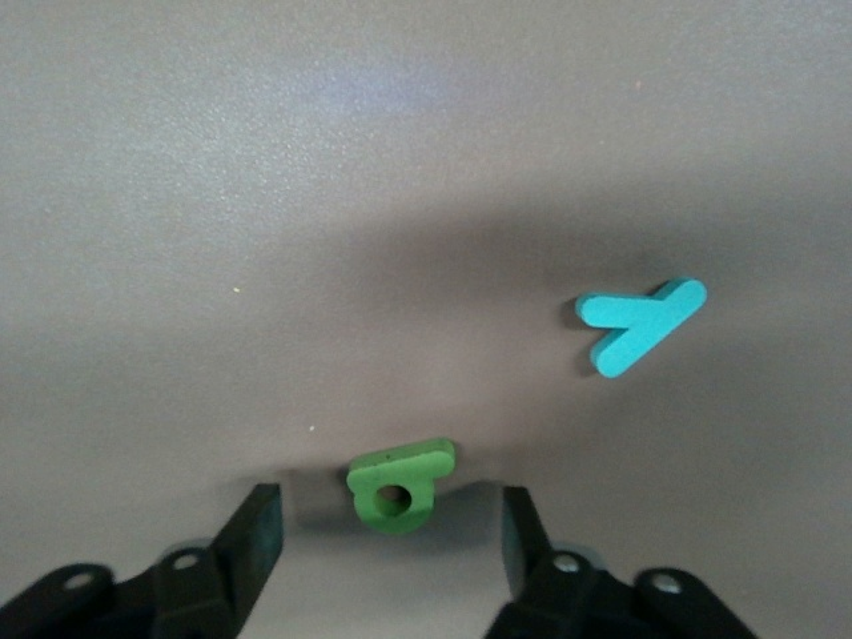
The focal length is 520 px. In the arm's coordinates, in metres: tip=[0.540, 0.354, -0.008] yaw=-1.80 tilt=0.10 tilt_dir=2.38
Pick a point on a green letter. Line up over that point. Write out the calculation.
Green letter: at (398, 485)
Going straight down, the gripper lands at: (395, 509)
Gap right in the picture ~ 0.002 m
Gap up in the picture ~ 0.014 m
Picture right, in the arm's axes = (cos(yaw), sin(yaw)) = (cos(-1.80), sin(-1.80)) = (-0.227, -0.974)
Picture up, in the arm's axes = (-sin(yaw), cos(yaw)) = (0.974, -0.227)
Move = gap right * picture right + gap up * picture up = 0.002 * (-0.227, -0.974) + 0.014 * (0.974, -0.227) = (0.013, -0.005) m
Goal = tip + move = (0.540, 0.354) + (0.013, -0.005) = (0.553, 0.349) m
Distance to move = sqrt(0.013**2 + (-0.005)**2) = 0.014 m
Lined up before moving (within 0.02 m)? 0.014 < 0.02, so yes
